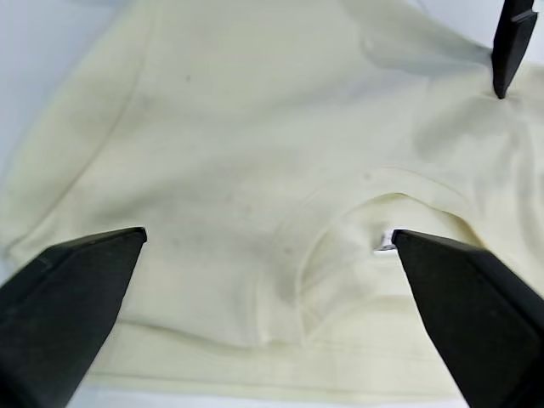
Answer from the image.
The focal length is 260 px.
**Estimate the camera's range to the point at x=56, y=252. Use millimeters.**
64mm

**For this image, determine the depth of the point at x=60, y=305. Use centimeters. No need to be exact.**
6cm

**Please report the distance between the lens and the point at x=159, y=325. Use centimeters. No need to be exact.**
12cm

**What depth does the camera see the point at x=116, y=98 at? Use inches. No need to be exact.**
5in

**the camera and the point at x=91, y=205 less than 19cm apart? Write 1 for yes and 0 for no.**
1

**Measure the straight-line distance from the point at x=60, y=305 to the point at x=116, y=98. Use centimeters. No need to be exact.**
12cm

